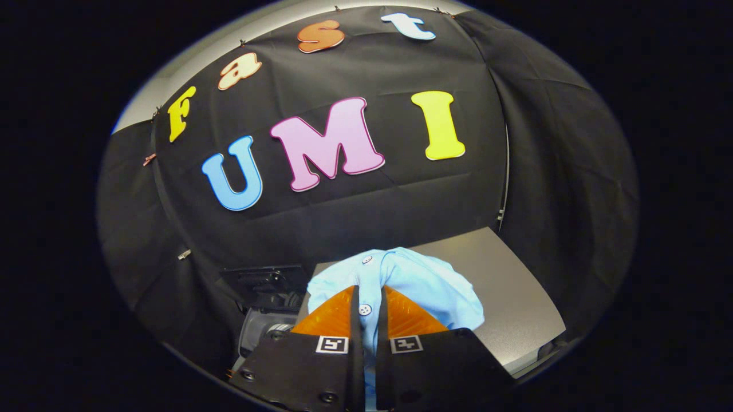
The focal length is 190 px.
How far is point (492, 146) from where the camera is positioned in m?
0.60

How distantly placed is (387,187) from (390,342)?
0.65 meters

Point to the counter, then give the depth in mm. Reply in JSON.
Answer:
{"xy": [515, 286], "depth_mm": 222}

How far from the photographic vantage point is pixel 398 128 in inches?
23.27

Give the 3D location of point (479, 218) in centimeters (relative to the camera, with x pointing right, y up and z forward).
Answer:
(49.6, -2.5, 77.2)

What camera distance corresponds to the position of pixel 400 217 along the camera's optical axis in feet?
2.44

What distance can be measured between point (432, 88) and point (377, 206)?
56.5 centimetres

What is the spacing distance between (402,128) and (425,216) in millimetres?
405

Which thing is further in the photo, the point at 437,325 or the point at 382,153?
the point at 382,153

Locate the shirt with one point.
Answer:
[424, 280]

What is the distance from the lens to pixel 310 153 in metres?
0.62

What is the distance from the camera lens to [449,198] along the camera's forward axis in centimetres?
71.7

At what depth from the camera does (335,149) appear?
621mm

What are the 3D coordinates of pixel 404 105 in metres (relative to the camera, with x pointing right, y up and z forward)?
(0.112, 0.435, 0.549)

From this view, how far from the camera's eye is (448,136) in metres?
0.60

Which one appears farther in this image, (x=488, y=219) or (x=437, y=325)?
(x=488, y=219)

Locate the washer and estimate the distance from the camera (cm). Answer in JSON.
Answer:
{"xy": [266, 320], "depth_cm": 50.3}

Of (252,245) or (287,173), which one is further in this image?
(252,245)

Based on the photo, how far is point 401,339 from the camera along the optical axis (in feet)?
0.23

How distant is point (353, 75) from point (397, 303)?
2.447 ft
